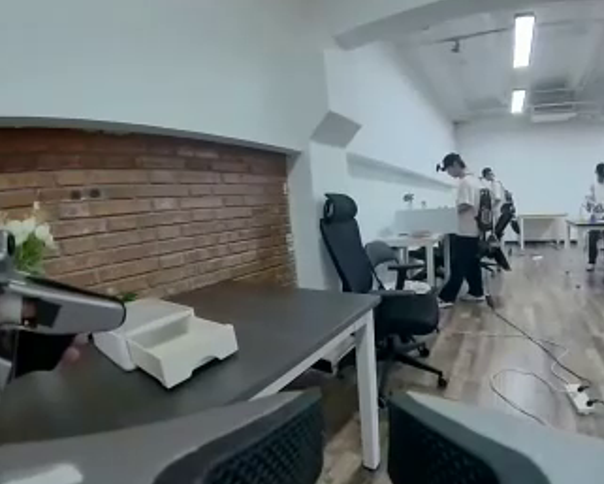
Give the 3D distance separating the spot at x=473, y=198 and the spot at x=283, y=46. The distance is about 208.0 centimetres.
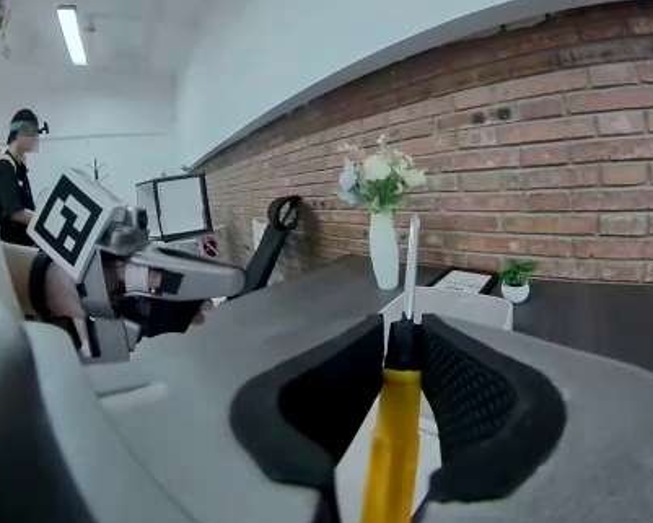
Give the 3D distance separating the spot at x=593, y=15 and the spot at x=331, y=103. The distance is about 92.7 centimetres.
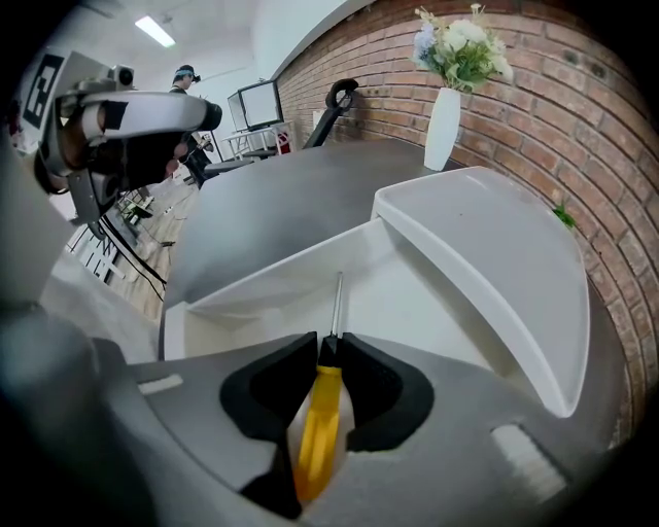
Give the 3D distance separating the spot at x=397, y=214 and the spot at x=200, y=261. The distance is about 23.9 centimetres.
